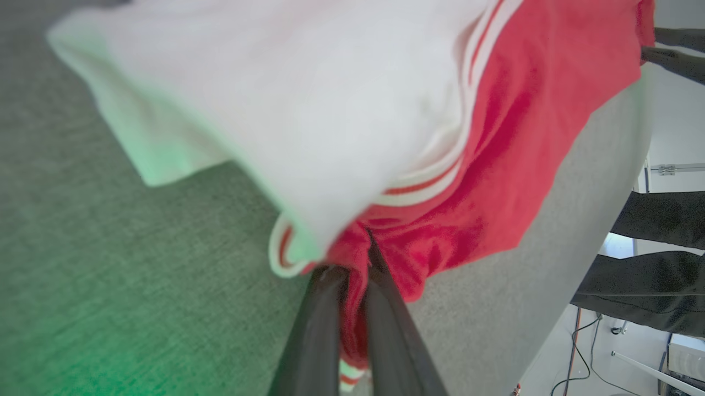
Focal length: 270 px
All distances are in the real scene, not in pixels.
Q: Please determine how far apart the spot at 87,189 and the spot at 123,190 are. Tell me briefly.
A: Looks like 0.8cm.
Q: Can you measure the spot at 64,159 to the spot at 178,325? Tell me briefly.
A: Approximately 5.3cm.
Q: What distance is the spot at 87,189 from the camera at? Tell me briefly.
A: It's about 6.7cm away.
